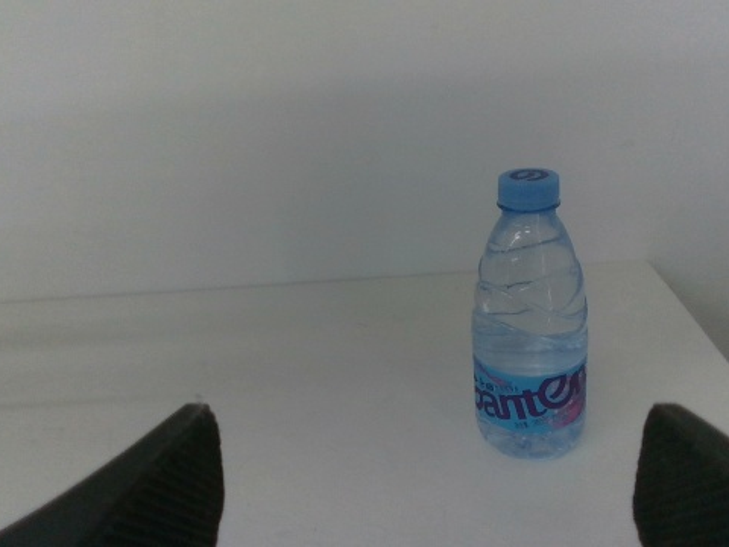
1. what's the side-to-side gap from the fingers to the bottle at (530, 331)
6.7 centimeters to the right
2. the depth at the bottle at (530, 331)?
37.2 centimeters
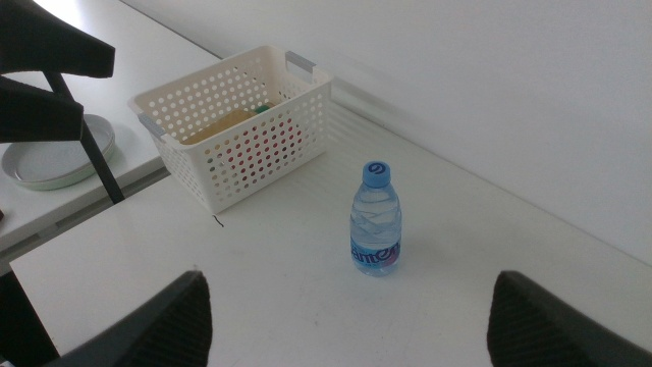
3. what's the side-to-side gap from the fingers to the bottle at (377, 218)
5.0 centimeters to the right
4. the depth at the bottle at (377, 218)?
52.6 centimeters
